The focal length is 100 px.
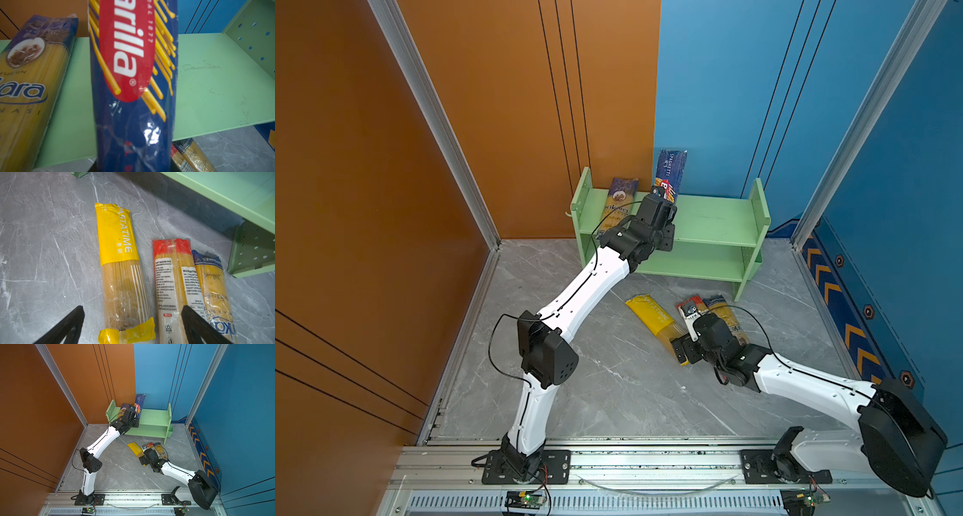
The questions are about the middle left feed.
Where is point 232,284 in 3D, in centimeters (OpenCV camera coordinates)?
(23.1, 6.4, 22.6)

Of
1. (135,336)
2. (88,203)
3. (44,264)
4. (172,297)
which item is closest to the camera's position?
(135,336)

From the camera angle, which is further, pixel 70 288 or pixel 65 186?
pixel 65 186

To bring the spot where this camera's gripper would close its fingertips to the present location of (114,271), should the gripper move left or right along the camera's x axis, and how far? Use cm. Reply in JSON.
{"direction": "left", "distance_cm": 3.4}

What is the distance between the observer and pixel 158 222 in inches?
10.64

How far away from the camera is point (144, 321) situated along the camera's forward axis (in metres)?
0.150

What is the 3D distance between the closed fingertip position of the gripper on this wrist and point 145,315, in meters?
0.073

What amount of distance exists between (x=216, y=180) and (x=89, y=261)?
25.9 centimetres

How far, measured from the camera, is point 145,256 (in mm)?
227

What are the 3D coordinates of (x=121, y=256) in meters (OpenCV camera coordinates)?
(-0.025, 0.003, 0.186)

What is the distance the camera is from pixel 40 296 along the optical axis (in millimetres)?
173

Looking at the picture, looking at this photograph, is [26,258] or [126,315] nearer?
[126,315]

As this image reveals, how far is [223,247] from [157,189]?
0.261m

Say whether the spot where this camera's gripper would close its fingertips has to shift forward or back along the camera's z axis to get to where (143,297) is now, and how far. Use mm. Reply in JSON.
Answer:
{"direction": "forward", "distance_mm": 69}

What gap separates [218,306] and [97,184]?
1.341 ft

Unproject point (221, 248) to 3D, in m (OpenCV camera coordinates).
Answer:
(0.238, -0.016, 0.262)

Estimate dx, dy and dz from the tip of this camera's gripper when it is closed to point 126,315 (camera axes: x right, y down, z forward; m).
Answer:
(-0.010, 0.037, 0.054)

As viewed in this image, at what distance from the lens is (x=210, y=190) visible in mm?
137

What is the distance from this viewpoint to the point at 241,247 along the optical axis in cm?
25.2

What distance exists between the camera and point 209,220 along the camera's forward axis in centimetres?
29.7

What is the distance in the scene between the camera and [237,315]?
200mm

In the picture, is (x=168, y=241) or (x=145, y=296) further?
(x=168, y=241)

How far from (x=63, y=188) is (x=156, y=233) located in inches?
11.44

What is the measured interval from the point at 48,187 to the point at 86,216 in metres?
0.150

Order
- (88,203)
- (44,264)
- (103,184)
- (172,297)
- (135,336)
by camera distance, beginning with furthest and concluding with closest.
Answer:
(103,184) → (88,203) → (44,264) → (172,297) → (135,336)

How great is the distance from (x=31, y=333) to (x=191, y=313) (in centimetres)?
23.4

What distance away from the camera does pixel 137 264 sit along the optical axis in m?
0.189
